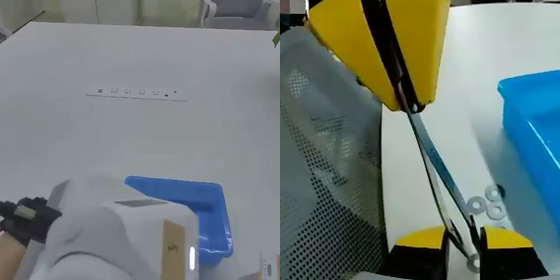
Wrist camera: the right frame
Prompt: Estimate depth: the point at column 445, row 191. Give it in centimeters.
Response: 17.1 centimeters.

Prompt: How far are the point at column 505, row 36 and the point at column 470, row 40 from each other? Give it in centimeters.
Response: 7.7 centimeters.

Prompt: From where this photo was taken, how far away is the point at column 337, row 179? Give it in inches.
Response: 7.7 inches.

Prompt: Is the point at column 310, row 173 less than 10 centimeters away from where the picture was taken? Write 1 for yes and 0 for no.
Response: 0

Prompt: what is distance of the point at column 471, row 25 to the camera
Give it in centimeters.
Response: 44.3 centimeters.

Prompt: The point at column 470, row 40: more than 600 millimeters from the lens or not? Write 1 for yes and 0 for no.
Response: 0

